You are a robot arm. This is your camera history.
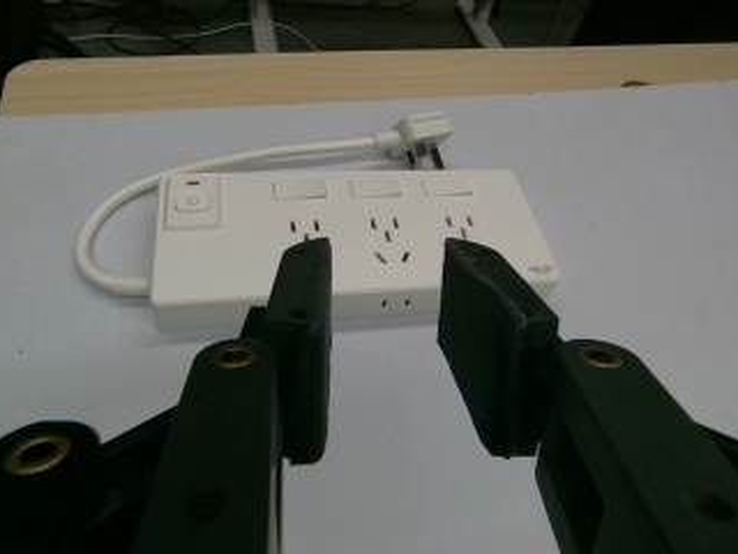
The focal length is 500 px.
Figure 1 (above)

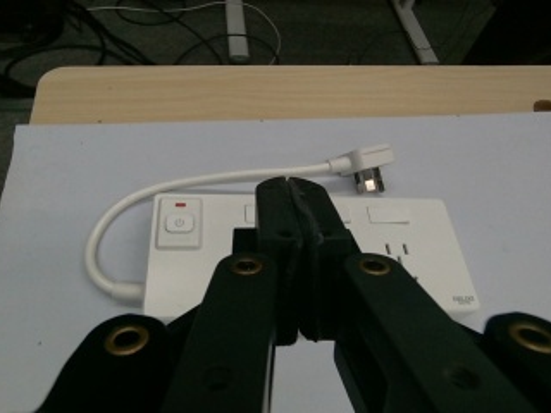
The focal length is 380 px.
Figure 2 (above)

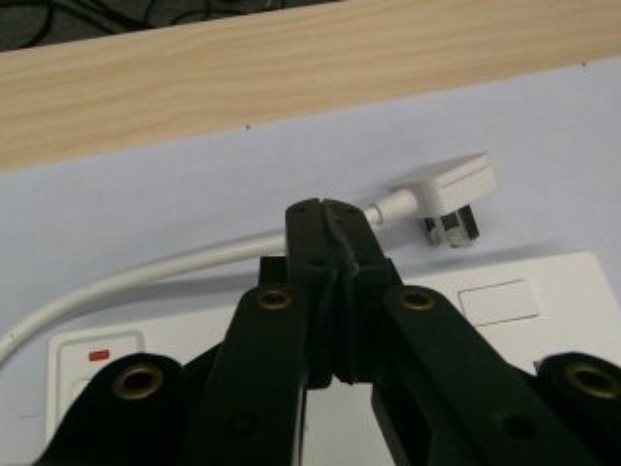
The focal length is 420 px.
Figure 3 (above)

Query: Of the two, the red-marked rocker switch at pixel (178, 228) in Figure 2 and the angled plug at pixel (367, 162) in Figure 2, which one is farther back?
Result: the angled plug
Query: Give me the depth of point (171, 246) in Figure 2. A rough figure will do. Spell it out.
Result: twenty-three centimetres
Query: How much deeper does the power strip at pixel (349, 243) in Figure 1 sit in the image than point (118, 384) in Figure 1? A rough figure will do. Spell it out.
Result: four centimetres
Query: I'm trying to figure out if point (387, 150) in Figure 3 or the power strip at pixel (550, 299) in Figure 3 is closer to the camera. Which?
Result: the power strip at pixel (550, 299) in Figure 3
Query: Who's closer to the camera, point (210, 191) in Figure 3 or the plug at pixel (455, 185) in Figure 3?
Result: the plug at pixel (455, 185) in Figure 3
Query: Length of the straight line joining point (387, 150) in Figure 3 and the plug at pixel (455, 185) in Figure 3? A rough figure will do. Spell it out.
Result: five centimetres
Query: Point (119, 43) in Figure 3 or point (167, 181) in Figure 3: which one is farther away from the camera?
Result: point (119, 43) in Figure 3
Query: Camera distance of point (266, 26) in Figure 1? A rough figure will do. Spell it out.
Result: one hundred fifty-one centimetres
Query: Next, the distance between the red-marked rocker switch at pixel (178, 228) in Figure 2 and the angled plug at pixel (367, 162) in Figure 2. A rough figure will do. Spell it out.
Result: fifteen centimetres
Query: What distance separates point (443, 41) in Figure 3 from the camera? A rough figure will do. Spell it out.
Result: twenty-eight centimetres
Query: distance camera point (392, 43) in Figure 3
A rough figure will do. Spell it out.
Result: twenty-seven centimetres
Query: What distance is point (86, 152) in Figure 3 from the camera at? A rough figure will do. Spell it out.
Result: twenty-two centimetres
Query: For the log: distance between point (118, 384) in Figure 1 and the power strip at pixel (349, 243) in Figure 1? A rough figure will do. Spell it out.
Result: thirteen centimetres
